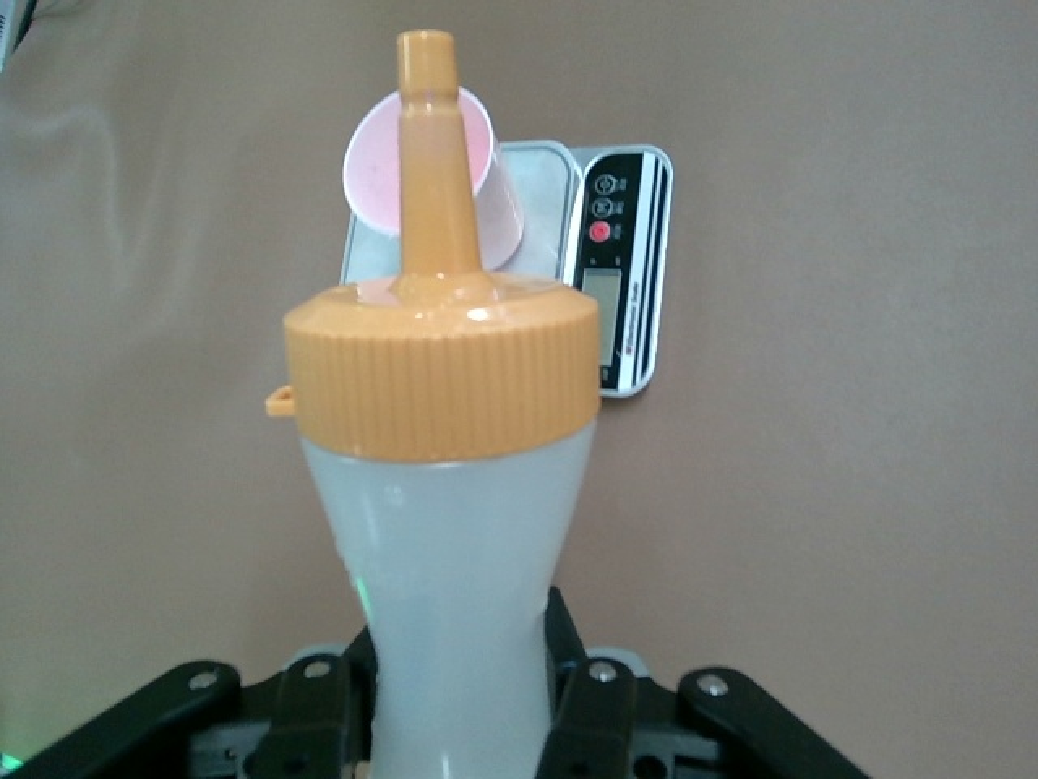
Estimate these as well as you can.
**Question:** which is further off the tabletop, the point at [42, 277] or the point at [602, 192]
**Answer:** The point at [602, 192] is higher.

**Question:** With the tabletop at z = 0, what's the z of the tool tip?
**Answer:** I'd estimate 20.4 centimetres.

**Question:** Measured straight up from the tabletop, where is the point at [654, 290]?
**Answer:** Its height is 2.0 centimetres.

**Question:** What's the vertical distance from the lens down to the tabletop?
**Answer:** The camera is at 36.2 centimetres.

